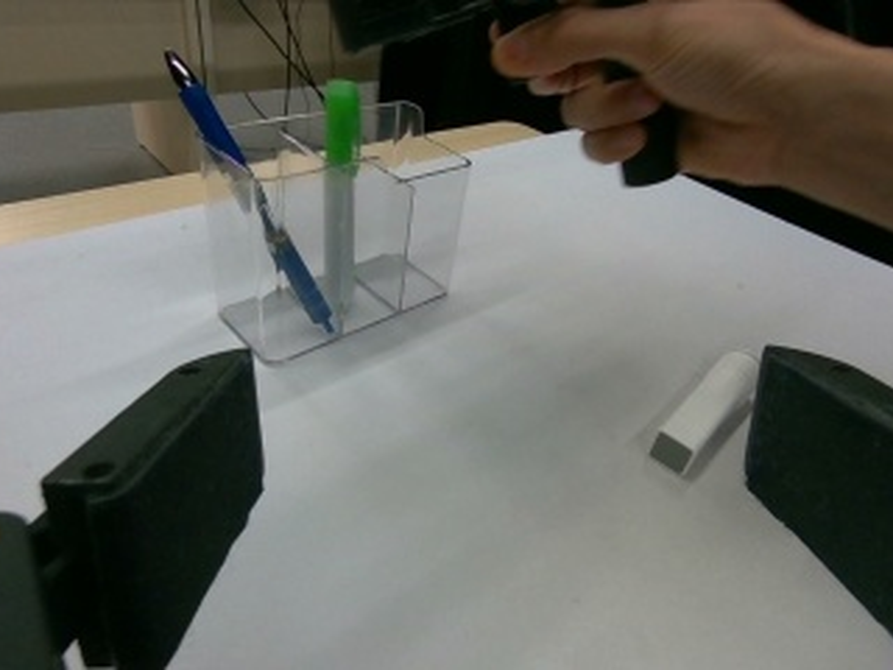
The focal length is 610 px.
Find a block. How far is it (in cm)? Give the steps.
Pixel: (701, 411)
Edges: (689, 393), (729, 428)
Apparent span = sqrt((729 - 689)^2 + (428 - 393)^2) = 53 px
True span: about 2.5 cm
Depth = focal length * true span / apparent span = 610 * 2.5 / 53 = 28.8 cm
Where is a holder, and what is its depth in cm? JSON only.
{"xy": [341, 263], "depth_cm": 29.9}
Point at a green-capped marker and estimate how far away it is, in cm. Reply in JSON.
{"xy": [341, 180], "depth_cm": 27.0}
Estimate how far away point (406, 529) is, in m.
0.24
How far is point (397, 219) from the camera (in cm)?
30.8
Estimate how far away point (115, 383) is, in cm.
28.1
